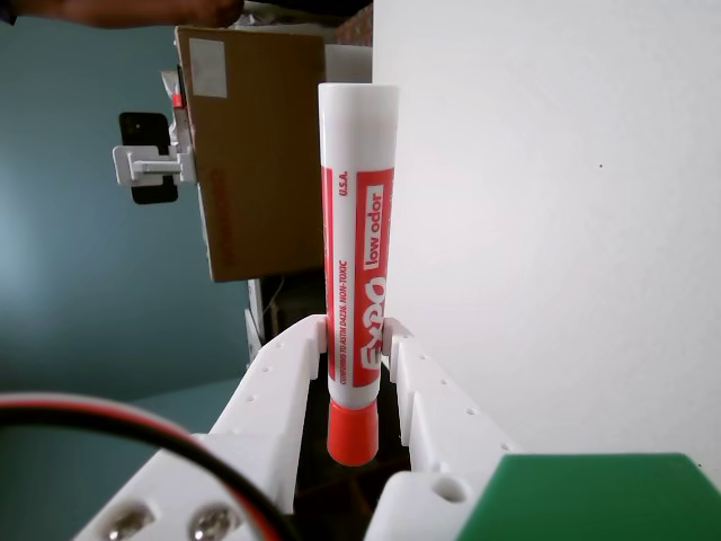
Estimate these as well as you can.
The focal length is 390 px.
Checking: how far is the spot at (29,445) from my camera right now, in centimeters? 332.0 centimeters
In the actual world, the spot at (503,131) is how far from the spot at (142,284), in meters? 3.711 meters
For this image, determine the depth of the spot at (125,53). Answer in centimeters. 280.5 centimeters
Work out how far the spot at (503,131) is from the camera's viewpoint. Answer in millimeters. 289 millimeters
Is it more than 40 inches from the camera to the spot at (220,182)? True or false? false
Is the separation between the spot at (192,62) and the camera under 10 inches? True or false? false
